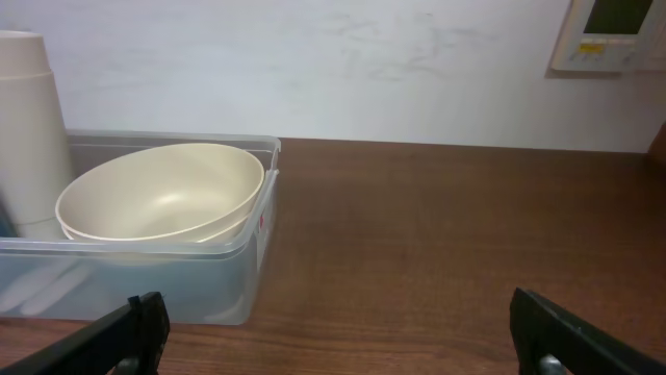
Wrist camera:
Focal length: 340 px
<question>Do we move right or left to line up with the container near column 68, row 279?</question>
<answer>Left</answer>
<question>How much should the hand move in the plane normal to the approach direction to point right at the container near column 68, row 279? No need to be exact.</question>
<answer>19 centimetres to the left / 9 centimetres down</answer>
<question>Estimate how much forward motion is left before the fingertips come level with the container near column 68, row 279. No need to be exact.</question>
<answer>12 centimetres</answer>
